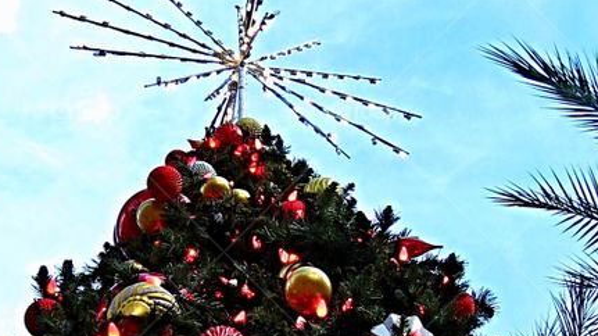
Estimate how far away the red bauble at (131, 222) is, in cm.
530.9
